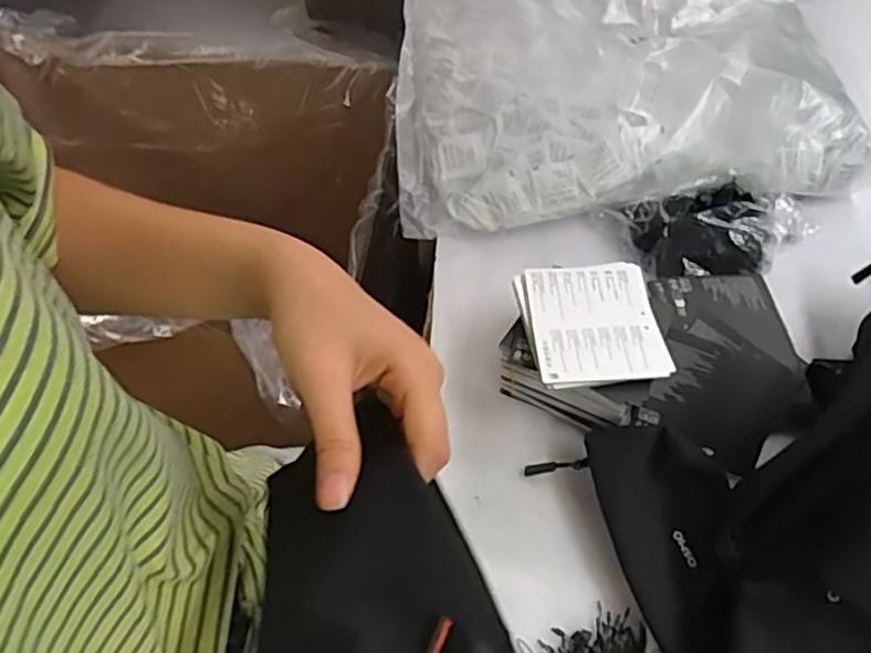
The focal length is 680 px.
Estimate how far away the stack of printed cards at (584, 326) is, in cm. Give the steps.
Opposite edges: (514, 277), (674, 373)
Real size ≈ 13.4 cm
Size in pixels = sqrt((674 - 514)^2 + (373 - 277)^2) = 187 px
Depth = focal length * real size / size in pixels = 680 * 13.4 / 187 = 48.7 cm
